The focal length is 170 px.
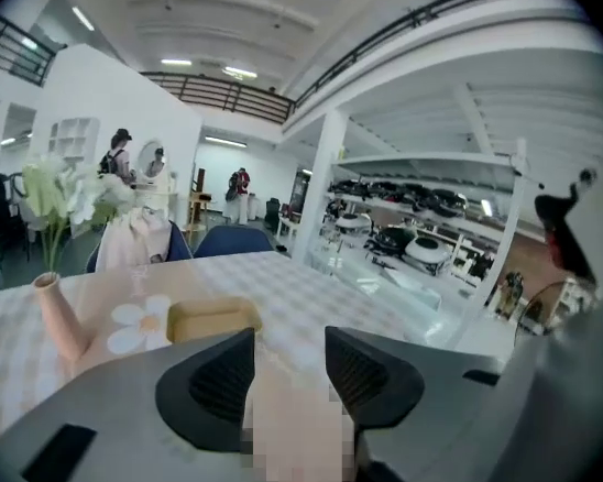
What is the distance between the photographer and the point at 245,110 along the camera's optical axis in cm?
341.1

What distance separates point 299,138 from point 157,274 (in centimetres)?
389.2

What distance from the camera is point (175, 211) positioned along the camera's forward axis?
2.273 meters

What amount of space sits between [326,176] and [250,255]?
1.789 metres

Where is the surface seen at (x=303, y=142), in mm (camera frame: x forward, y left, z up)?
(3797, -66, 2427)

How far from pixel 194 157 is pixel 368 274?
3.057 m

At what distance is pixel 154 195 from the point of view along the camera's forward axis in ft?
6.202

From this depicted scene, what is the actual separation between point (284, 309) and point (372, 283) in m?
1.561

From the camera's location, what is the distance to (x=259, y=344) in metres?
0.268

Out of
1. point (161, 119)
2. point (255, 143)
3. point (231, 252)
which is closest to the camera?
point (231, 252)

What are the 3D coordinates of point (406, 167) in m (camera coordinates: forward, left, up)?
(1.357, -0.972, 0.680)

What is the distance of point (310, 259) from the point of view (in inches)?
94.42

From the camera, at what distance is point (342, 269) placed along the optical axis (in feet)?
6.214

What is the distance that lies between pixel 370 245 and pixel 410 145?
2.755 meters

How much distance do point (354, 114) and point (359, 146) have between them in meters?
1.024

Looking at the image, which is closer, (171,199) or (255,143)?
(171,199)

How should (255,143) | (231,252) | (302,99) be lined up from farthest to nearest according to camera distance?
(255,143)
(302,99)
(231,252)

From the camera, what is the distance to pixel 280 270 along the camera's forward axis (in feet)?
1.991

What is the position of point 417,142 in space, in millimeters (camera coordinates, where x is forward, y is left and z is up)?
(2475, -2105, 1787)

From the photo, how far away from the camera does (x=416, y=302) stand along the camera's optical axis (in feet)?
4.757

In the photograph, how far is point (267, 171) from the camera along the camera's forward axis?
4.940 m

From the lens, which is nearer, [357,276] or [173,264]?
[173,264]

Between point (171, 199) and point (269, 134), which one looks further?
point (269, 134)
